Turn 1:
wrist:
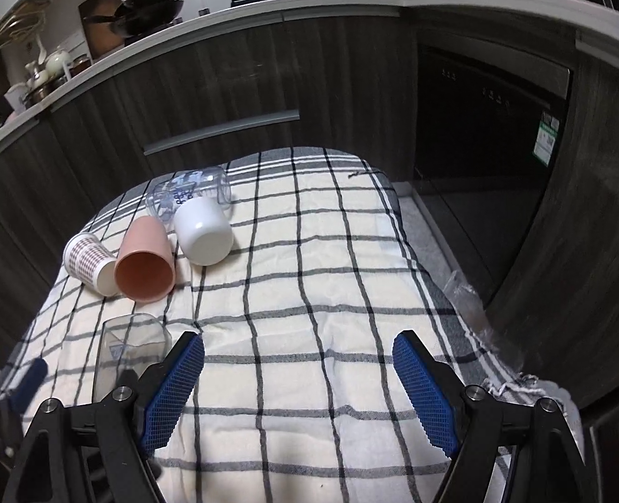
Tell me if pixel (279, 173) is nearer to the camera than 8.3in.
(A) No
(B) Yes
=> A
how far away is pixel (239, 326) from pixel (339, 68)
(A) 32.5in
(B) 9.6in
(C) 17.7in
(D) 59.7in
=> A
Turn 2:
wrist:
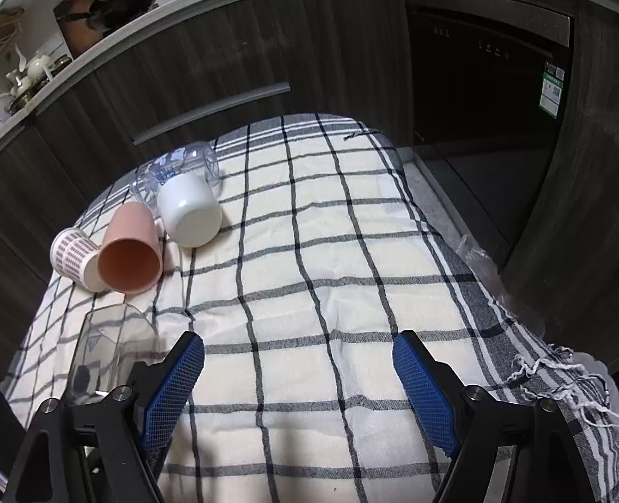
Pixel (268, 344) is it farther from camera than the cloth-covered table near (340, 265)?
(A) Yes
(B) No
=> B
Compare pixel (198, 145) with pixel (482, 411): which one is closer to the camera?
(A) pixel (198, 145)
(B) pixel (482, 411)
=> B
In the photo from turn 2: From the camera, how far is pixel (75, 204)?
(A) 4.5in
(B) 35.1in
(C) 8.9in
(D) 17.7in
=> B
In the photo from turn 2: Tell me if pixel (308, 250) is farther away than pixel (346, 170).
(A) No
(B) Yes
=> A
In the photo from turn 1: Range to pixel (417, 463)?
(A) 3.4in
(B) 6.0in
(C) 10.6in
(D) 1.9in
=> B
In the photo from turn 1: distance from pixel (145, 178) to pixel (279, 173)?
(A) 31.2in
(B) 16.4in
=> A
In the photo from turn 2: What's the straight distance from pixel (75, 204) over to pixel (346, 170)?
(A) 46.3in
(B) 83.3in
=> A
